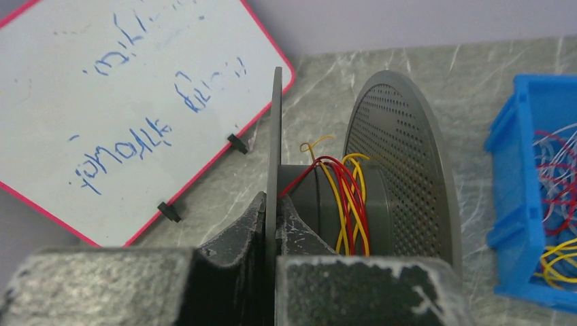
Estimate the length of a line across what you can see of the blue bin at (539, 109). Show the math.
True size ≈ 24.3 cm
Opposite edges: (530, 75), (530, 301)
Size in the image = 301 − 75 = 226 px
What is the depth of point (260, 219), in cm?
10.7
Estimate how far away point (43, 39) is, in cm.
36.1
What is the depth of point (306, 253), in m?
0.077
